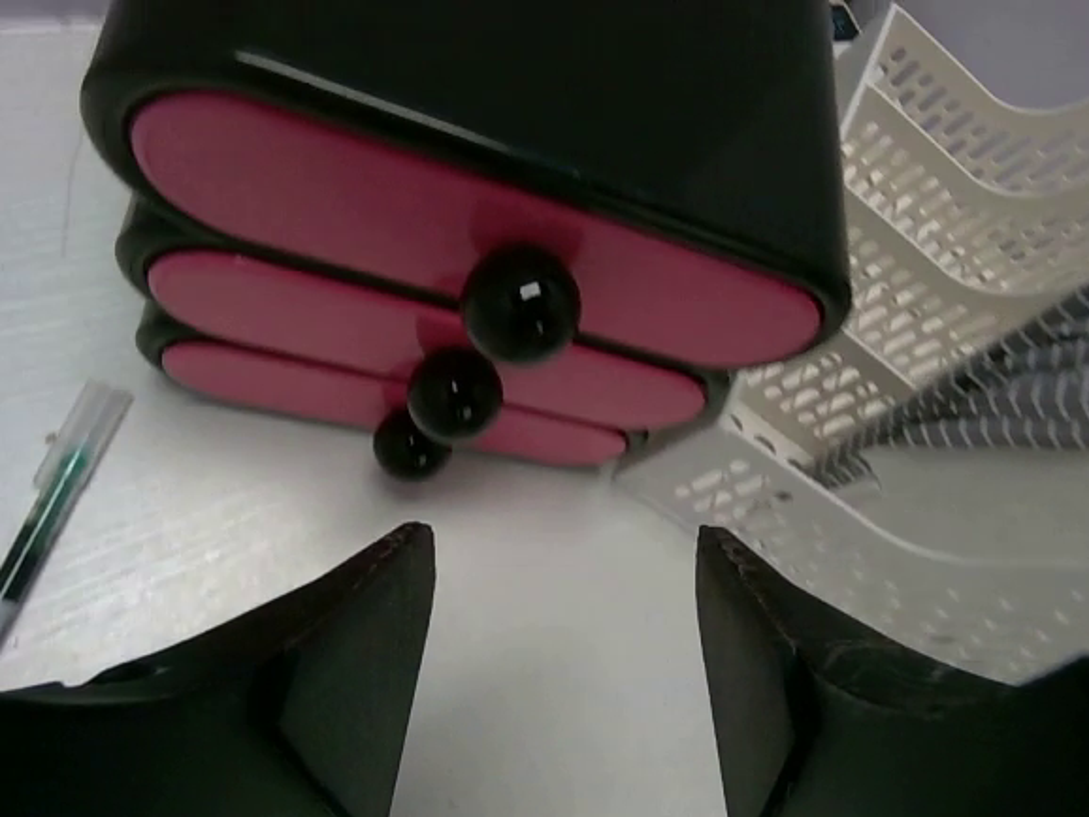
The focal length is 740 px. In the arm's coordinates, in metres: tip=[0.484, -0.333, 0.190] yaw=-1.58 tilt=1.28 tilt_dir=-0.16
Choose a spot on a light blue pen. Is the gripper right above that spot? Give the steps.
Light blue pen: pixel (98, 413)
Where the gripper would land: (380, 634)
Error right in the image ≈ -0.112 m
Error up in the image ≈ 0.072 m
Image right, in the arm's axes = (cos(yaw), sin(yaw)) = (cos(-1.58), sin(-1.58)) = (-0.009, -1.000)
Image up, in the arm's axes = (-sin(yaw), cos(yaw)) = (1.000, -0.009)
Move = error right × image right + error up × image up = -0.112 × (-0.009, -1.000) + 0.072 × (1.000, -0.009) = (0.073, 0.111) m
Goal = tip + move = (0.484, -0.333) + (0.073, 0.111) = (0.557, -0.222) m
Length of the move = √(0.073² + 0.111²) = 0.133 m
Lined up (within 0.02 m)? 0.133 ≥ 0.02, so no
